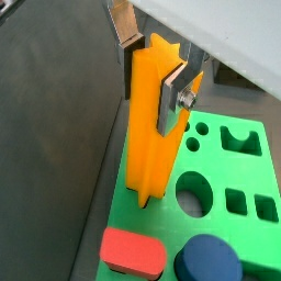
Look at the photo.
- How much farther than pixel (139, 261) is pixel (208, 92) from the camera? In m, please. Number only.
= 0.241
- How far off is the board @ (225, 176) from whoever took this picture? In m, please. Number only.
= 0.253
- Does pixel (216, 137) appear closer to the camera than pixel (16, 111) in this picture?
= Nope
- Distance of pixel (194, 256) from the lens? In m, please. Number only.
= 0.162
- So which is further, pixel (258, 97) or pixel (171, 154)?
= pixel (258, 97)
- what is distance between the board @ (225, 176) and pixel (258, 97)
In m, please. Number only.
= 0.233
